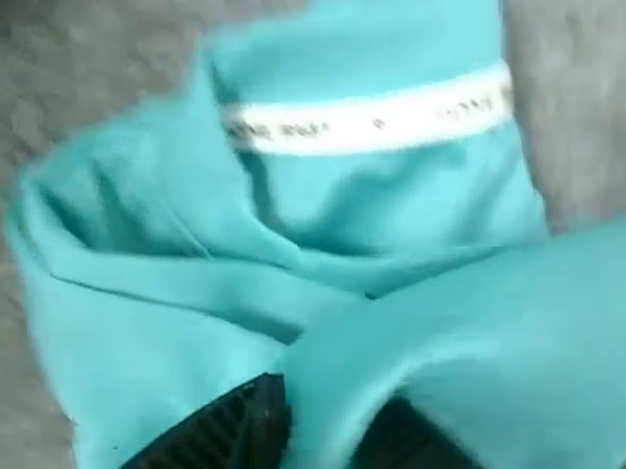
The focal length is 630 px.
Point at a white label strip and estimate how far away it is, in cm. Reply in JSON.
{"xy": [363, 121], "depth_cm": 14.7}
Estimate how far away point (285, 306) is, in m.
0.150
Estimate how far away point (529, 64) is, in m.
0.156
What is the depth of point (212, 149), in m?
0.141
